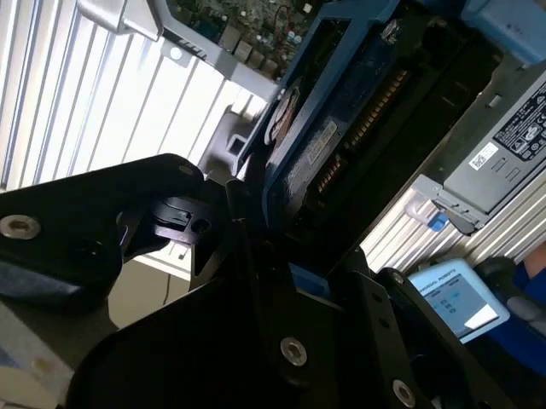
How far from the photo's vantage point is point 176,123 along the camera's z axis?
0.456 m

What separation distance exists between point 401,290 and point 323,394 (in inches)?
2.31

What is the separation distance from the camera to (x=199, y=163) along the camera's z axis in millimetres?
481

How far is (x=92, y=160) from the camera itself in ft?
1.588

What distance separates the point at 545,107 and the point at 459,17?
0.949ft

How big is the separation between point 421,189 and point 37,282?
32.3cm

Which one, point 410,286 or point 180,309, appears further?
point 410,286

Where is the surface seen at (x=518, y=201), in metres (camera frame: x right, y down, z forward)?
(0.393, -0.002, 0.533)

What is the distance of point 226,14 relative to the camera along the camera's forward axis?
0.378 meters

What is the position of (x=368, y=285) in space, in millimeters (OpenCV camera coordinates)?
(29, 25, 102)

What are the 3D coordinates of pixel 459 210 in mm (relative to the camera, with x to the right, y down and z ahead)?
(188, 7, 337)

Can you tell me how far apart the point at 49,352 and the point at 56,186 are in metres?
0.039

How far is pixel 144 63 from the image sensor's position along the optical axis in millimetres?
417

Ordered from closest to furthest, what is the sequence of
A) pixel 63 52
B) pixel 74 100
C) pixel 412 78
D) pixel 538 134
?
pixel 412 78 → pixel 538 134 → pixel 63 52 → pixel 74 100

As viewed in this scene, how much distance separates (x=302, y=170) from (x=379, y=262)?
512mm

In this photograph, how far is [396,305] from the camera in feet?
0.373

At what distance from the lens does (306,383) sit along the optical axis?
62mm

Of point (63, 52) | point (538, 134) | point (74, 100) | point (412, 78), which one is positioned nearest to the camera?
point (412, 78)

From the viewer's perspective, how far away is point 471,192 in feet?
1.079

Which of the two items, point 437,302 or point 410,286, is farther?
point 437,302

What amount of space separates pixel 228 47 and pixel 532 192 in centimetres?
50.9

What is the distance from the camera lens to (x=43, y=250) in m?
0.064

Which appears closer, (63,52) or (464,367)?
(464,367)
